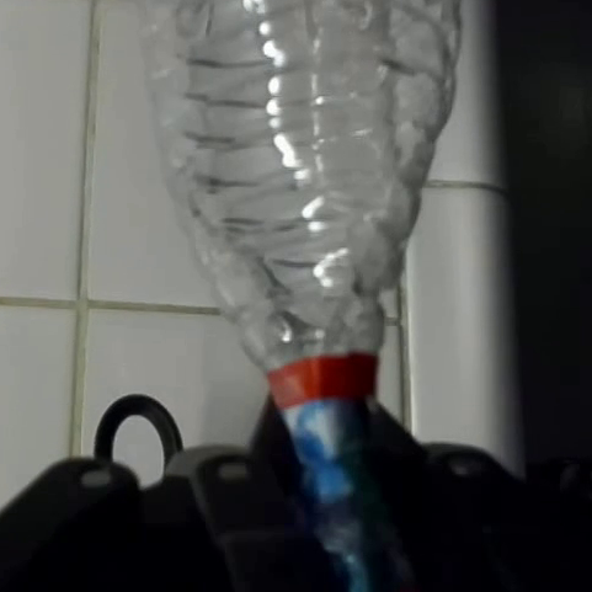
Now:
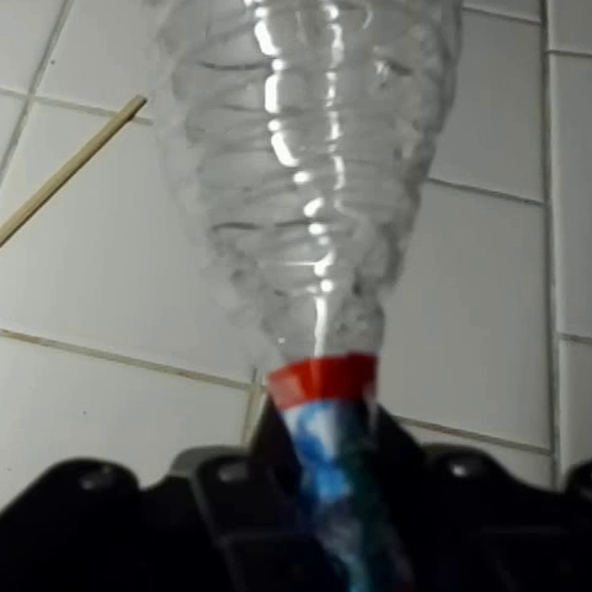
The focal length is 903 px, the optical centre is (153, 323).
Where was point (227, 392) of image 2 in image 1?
[50, 315]
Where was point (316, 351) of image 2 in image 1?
moved
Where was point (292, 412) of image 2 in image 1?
on the gripper
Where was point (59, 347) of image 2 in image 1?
out of view
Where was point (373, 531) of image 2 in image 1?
on the gripper
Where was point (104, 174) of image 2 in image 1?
out of view
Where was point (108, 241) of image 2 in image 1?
out of view
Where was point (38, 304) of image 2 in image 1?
out of view
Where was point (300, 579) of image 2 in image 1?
on the gripper
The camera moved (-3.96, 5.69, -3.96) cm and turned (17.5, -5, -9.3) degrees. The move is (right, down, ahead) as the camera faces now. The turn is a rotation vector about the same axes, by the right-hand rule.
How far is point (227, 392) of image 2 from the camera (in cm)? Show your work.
Match in image 1: (50, 315)
Lens distortion: small
Without the rotation = (50, 315) rotated by (-17.5, 5, 9.3) degrees = (106, 586)
Parallax in y = 586 - 392 = 194 px
Pixels from centre = 586 - 323 = 263 px
Depth = (focal length * move down - pixels from centre * move ahead) / parallax = (903 * 5.69 - 263 * (-3.96)) / 194 = (5138.07 - (-1041.48)) / 194 = 6179.55 / 194 = 31.9 cm
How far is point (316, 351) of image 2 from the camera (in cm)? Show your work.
Match in image 1: it moved, so can't triangulate
Estimated depth ≈ 13.7 cm
